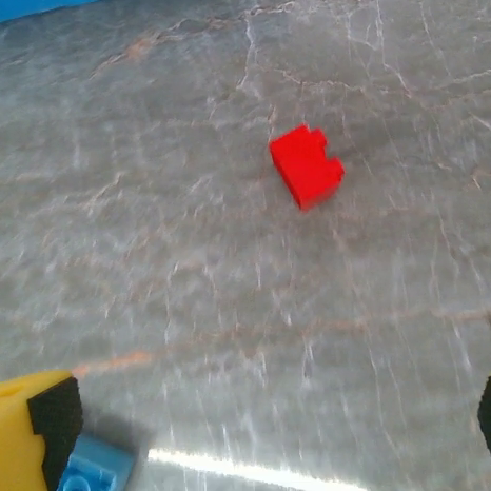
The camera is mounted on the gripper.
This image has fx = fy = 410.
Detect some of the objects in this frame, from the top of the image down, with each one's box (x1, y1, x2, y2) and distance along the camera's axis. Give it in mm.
1. red toy brick: [270, 124, 345, 211]; 182 mm
2. blue toy brick: [57, 434, 134, 491]; 186 mm

